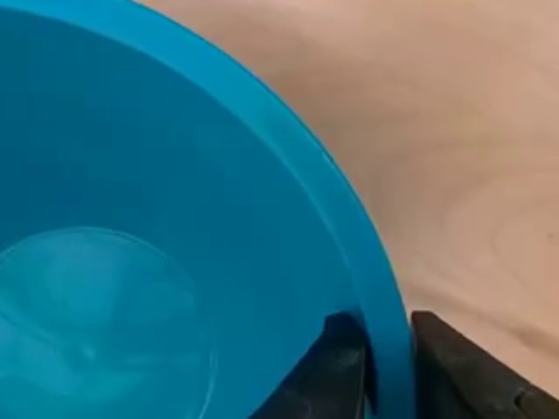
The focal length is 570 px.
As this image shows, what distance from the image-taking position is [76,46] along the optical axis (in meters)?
0.099

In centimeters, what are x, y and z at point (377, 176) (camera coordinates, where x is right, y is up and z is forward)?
(2.5, 0.8, 14.0)

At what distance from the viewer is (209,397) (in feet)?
0.491

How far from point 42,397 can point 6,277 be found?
0.105 ft

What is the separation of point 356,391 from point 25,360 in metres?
0.110

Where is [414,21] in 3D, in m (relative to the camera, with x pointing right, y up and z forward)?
(0.030, 0.042, 0.127)

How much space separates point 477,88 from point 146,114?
0.073 metres

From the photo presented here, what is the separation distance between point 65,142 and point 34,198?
23 mm

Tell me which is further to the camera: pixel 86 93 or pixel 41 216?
pixel 41 216

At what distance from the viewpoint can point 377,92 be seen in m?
0.133

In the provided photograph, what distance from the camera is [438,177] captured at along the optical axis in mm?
137

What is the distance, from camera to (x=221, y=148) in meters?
0.110

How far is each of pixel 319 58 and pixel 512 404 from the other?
9.2 cm

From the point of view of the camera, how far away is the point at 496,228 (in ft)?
0.453

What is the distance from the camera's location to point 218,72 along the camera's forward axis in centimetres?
9.3

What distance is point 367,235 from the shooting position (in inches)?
3.60

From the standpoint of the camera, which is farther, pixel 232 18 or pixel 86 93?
pixel 232 18

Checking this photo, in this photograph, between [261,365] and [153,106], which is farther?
[261,365]

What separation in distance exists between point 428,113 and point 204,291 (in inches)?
2.80

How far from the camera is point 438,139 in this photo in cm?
13.4

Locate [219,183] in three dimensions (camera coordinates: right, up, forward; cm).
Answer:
(-1.2, 0.5, 11.9)
